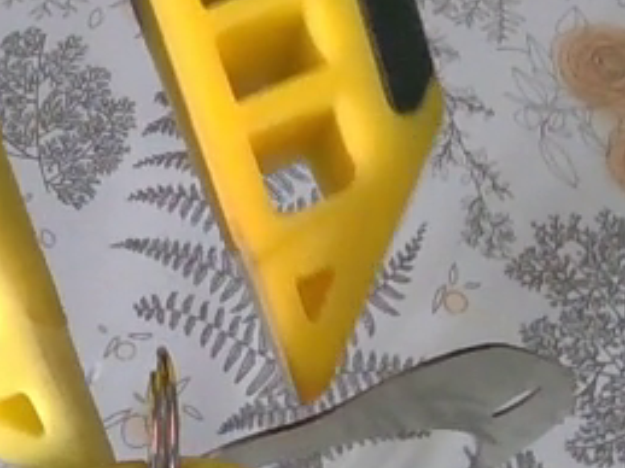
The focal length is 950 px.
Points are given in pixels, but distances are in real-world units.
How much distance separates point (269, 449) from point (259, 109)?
0.187 m

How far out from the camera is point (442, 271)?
31.6 centimetres

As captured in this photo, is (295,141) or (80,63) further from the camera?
(80,63)

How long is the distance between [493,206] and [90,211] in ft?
0.441

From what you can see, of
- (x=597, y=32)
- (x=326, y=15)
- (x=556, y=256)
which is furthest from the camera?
(x=597, y=32)

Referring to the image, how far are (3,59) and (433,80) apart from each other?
0.254m

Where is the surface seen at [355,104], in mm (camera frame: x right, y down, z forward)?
(4, -14, 103)

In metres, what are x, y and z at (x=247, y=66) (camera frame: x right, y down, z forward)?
(-0.007, -0.019, 0.106)

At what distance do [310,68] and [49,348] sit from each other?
4.3cm

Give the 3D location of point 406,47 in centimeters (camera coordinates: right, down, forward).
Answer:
(1.0, -2.0, 10.4)

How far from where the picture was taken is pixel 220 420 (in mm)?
281

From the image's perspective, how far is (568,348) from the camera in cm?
31.2

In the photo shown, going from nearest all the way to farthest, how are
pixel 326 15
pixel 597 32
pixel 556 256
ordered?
pixel 326 15 → pixel 556 256 → pixel 597 32

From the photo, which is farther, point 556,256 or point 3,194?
point 556,256

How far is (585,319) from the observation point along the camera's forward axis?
0.316m

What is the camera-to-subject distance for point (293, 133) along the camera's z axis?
10.6 cm

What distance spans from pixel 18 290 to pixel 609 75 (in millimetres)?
304

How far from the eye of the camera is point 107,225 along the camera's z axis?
0.991ft

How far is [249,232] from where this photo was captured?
0.102 meters

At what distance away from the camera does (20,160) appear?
307 millimetres

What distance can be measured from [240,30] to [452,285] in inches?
8.80

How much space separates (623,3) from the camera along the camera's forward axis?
0.379 metres
